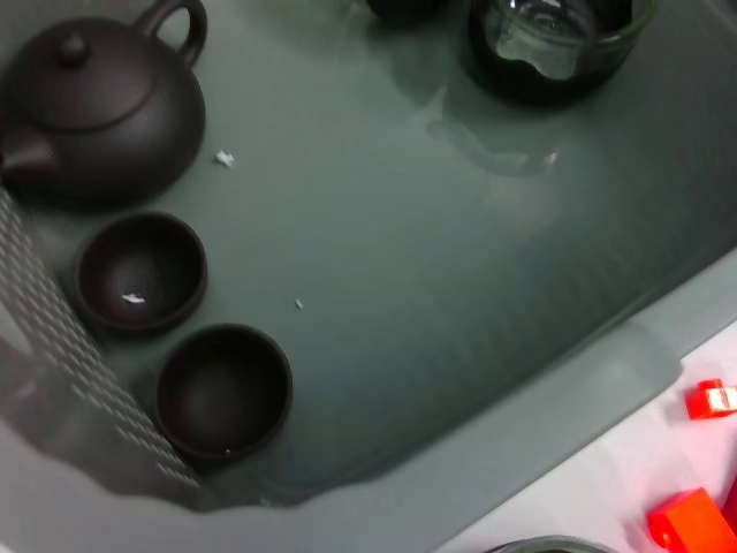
Given the surface at (256, 29) and the surface at (488, 395), the farther one from the lens is the surface at (256, 29).
The real-world distance between the surface at (256, 29) and the surface at (187, 32) is approximately 0.03 m.
Of the surface at (211, 164) and the surface at (82, 249), the camera is farther from the surface at (211, 164).
Measured from the camera, the closer of the surface at (187, 32) and the surface at (27, 161) is the surface at (27, 161).
The distance separating the surface at (488, 395) and the surface at (27, 161) is roughly 0.19 m.
Going straight from the surface at (82, 249) to the surface at (256, 269) covers 0.07 m.
The camera sees the surface at (256, 269) at a depth of 0.29 m.
